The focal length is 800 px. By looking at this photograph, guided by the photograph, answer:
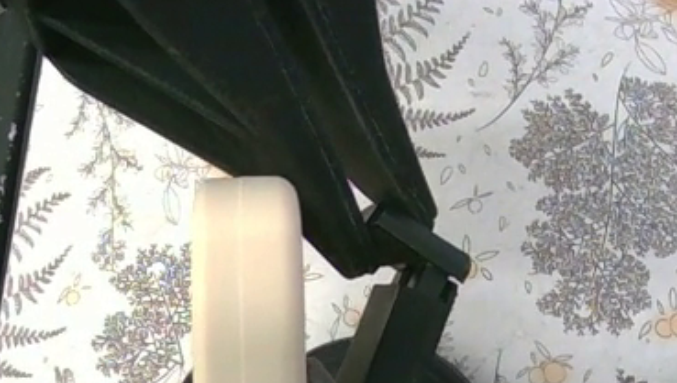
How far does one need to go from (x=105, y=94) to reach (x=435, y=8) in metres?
0.297

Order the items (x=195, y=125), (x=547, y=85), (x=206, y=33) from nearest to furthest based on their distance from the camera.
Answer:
(x=206, y=33)
(x=195, y=125)
(x=547, y=85)

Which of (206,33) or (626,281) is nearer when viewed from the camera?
(206,33)

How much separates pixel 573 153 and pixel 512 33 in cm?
7.1

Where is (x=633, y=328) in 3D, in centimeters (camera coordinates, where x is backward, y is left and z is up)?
(-36.1, -13.1, -6.2)

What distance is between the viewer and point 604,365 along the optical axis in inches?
14.01

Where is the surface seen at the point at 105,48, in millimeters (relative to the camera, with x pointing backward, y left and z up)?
(-139, 41, 25)

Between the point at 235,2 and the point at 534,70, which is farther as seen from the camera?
the point at 534,70

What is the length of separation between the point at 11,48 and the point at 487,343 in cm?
30.1

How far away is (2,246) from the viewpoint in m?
0.400

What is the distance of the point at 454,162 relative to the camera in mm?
397

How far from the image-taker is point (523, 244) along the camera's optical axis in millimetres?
379

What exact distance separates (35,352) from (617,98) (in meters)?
0.311

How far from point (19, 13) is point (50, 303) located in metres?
0.271

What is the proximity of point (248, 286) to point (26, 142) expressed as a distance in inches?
14.86

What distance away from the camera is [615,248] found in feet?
1.232

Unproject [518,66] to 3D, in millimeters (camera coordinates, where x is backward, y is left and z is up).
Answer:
(-413, -88, 61)

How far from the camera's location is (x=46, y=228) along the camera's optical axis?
400 mm

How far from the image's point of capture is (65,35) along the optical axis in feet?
0.482

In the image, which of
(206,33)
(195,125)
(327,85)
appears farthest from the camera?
(195,125)

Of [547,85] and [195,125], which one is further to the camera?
[547,85]

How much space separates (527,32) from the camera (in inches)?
16.54

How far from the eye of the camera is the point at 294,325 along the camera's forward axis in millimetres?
81
